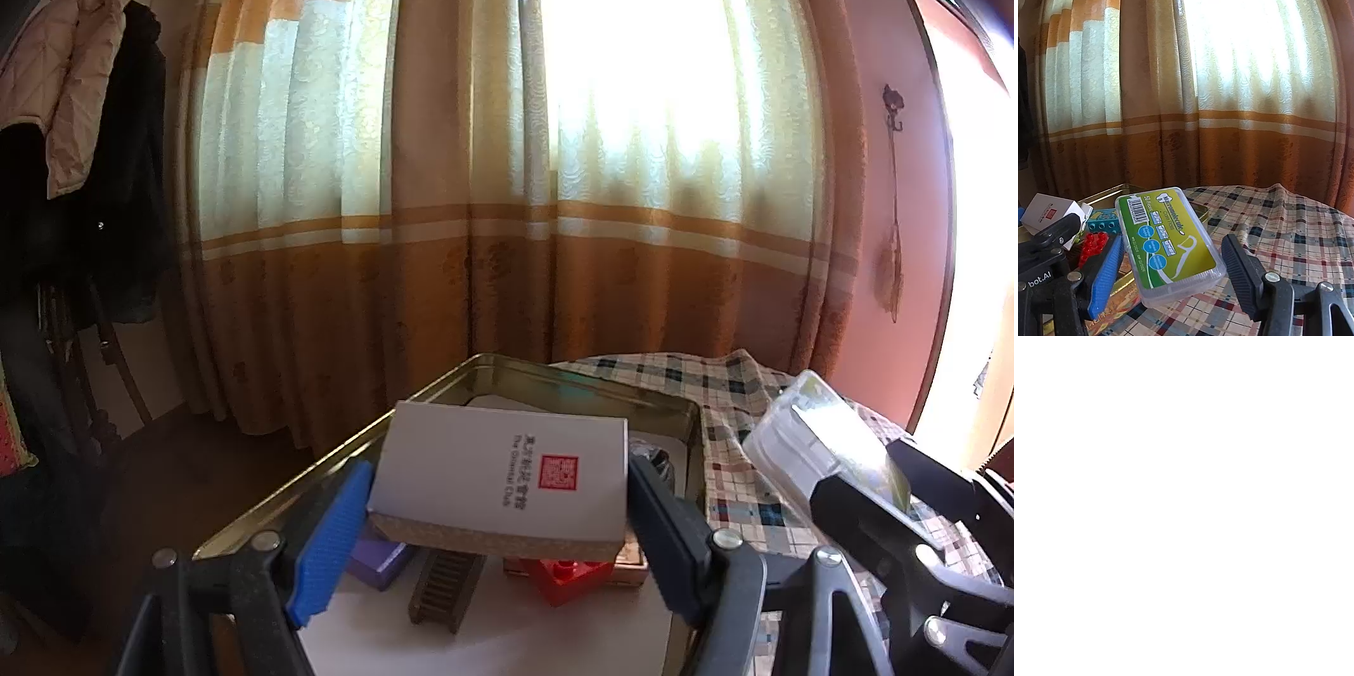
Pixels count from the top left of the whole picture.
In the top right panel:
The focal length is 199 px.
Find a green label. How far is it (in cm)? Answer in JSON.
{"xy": [1169, 237], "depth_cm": 11.3}
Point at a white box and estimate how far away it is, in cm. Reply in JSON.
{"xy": [1046, 210], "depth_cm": 16.5}
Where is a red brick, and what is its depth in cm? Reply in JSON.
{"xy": [1094, 245], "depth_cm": 21.9}
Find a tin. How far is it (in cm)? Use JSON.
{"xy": [1111, 191], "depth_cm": 37.5}
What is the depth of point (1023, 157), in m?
1.05
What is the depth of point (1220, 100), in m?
0.67
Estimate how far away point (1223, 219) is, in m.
0.35
